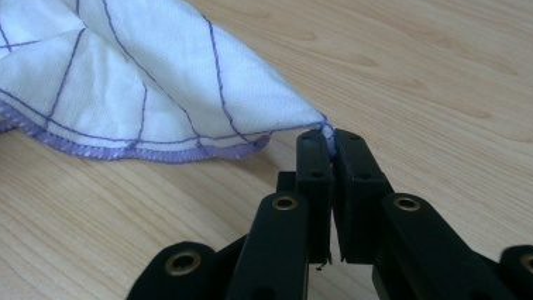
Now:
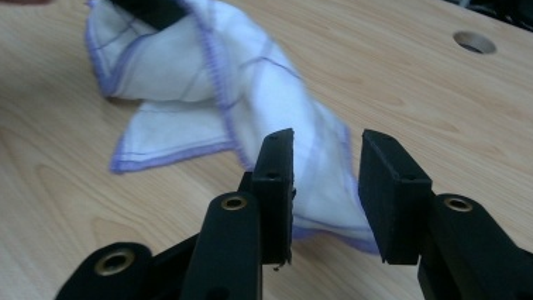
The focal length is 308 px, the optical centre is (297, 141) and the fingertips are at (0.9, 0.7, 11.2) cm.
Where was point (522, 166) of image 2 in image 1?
[444, 100]
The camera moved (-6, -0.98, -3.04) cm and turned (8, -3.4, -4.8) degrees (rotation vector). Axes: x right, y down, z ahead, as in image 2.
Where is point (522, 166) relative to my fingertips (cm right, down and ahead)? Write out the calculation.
Match in image 1: (444, 100)
Lens distortion: small
Without the rotation = (444, 100) rotated by (-8, 3.4, 4.8) degrees = (467, 156)
Disparity in x = 467 − 522 = -55 px
Pixels from centre = 467 − 297 = 170 px
Depth = (focal length × move right − pixels from centre × move ahead) ÷ disparity = (308 × (-6) − 170 × (-3.04)) ÷ (-55) = (-1848 − (-516.8)) ÷ (-55) = -1331.2 ÷ (-55) = 24.2 cm
Right of the camera ≈ 17.9 cm
Down from the camera ≈ 2.0 cm
From the fingertips = (right, down, depth) − fingertips = (17.9, 2.0, 24.2) − (0.9, 0.7, 11.2) = (17.0, 1.3, 13.0) cm
Would closing now pinch that exact spot? no
